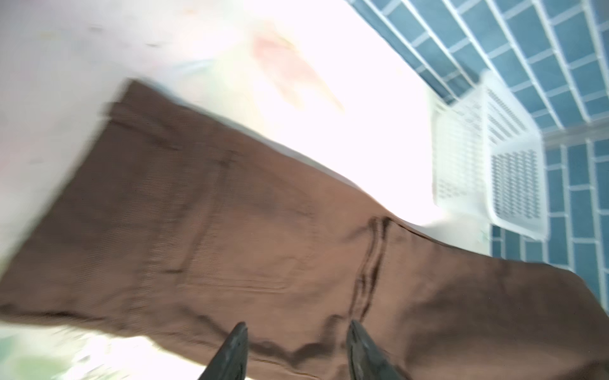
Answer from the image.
the spot at pixel x=236, y=12 or the spot at pixel x=424, y=316 in front:
The spot at pixel x=236, y=12.
depth margin the spot at pixel x=350, y=51 over the spot at pixel x=190, y=262:
16.9 cm.
the spot at pixel x=350, y=51 → the spot at pixel x=344, y=330 length:
39.9 cm.
Distance (the spot at pixel x=236, y=12, the spot at pixel x=427, y=363):
48.3 cm.
camera depth of the spot at pixel x=391, y=217:
33.2 cm.
distance the spot at pixel x=424, y=316 to the spot at pixel x=190, y=262:
32.9 cm.
